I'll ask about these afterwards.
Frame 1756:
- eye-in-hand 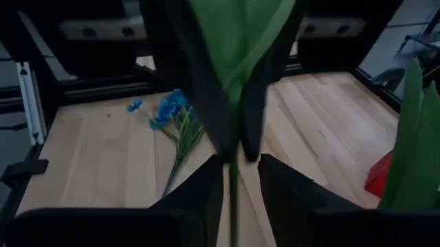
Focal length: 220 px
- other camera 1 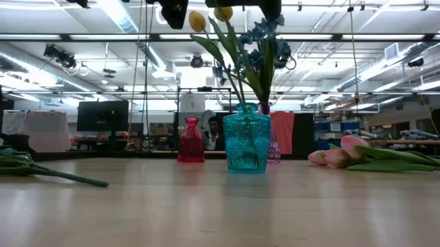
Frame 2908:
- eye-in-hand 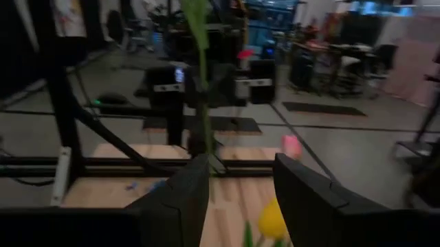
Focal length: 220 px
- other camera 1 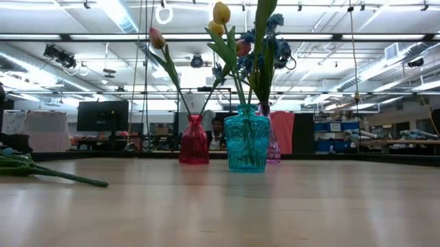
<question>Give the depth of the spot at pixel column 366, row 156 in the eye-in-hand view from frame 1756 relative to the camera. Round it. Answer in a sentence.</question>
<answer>The camera is separated from the spot at pixel column 366, row 156 in the eye-in-hand view from frame 1756 by 40 centimeters.</answer>
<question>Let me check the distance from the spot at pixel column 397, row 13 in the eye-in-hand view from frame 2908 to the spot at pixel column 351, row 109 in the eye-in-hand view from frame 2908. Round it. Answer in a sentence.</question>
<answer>The spot at pixel column 397, row 13 in the eye-in-hand view from frame 2908 and the spot at pixel column 351, row 109 in the eye-in-hand view from frame 2908 sit about 225 centimeters from each other.</answer>
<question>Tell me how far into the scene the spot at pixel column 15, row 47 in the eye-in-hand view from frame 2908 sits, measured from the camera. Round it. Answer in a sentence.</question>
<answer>As far as I can tell, the spot at pixel column 15, row 47 in the eye-in-hand view from frame 2908 is 274 centimeters from the camera.</answer>
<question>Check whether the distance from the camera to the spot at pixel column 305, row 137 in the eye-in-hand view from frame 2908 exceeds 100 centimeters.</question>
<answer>yes</answer>
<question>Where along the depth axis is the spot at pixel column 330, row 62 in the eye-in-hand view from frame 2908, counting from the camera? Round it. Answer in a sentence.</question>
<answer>The spot at pixel column 330, row 62 in the eye-in-hand view from frame 2908 appears at a camera distance of 448 centimeters.</answer>
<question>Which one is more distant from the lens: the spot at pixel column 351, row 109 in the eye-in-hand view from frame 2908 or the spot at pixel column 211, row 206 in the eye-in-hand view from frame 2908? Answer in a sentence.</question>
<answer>Between the spot at pixel column 211, row 206 in the eye-in-hand view from frame 2908 and the spot at pixel column 351, row 109 in the eye-in-hand view from frame 2908, the one that lies farther from the camera is the spot at pixel column 351, row 109 in the eye-in-hand view from frame 2908.</answer>
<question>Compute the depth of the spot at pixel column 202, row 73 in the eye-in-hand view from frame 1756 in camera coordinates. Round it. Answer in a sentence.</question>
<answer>The range from the camera to the spot at pixel column 202, row 73 in the eye-in-hand view from frame 1756 is 8 centimeters.</answer>
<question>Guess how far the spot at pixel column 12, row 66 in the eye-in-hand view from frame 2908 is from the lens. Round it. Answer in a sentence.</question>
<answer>The camera is separated from the spot at pixel column 12, row 66 in the eye-in-hand view from frame 2908 by 275 centimeters.</answer>
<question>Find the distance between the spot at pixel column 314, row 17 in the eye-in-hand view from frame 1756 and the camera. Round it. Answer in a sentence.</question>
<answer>The distance between the lens and the spot at pixel column 314, row 17 in the eye-in-hand view from frame 1756 is 12 centimeters.</answer>
